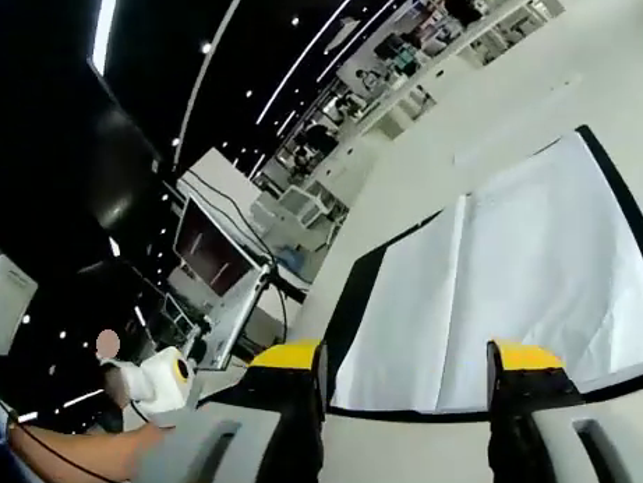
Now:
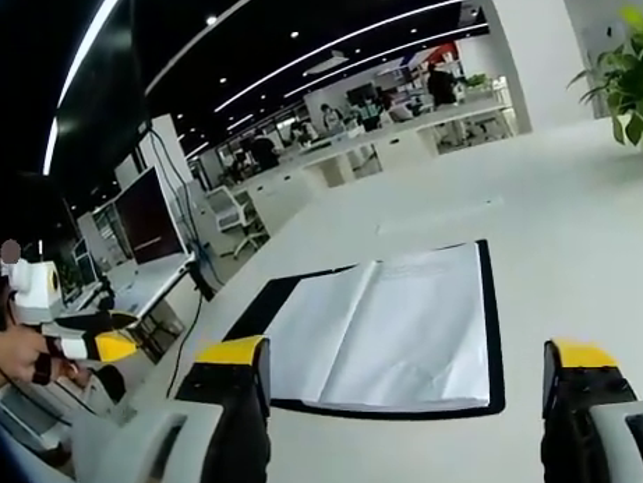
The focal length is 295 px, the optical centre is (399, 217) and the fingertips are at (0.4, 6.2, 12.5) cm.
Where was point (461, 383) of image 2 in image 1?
[632, 340]
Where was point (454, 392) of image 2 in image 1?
[625, 359]
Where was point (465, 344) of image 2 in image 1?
[620, 274]
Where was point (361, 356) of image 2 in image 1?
[481, 329]
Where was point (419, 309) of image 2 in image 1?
[537, 237]
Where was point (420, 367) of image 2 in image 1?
[566, 328]
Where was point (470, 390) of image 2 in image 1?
out of view
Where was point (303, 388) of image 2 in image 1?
[415, 392]
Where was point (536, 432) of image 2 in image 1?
out of view
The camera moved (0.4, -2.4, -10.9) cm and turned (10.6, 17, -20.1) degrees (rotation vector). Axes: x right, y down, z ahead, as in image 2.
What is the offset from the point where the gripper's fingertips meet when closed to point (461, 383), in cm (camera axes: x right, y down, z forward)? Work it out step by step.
Same point in image 1: (632, 340)
Lens distortion: too large to triangulate
Depth by eye ≈ 24.6 cm
Right of the camera ≈ 5.9 cm
Down from the camera ≈ 15.9 cm
From the fingertips = (right, down, depth) - fingertips = (5.9, 15.9, 24.6) - (0.4, 6.2, 12.5) = (5.5, 9.7, 12.1) cm
Would the fingertips close on that exact spot? no
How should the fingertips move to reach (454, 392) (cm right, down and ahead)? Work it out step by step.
Same point in image 1: (625, 359)
Lens distortion: too large to triangulate
Depth by eye ≈ 23.6 cm
Right of the camera ≈ 5.0 cm
Down from the camera ≈ 16.3 cm
From the fingertips = (right, down, depth) - fingertips = (5.0, 16.3, 23.6) - (0.4, 6.2, 12.5) = (4.6, 10.1, 11.1) cm
Would the fingertips close on that exact spot? no
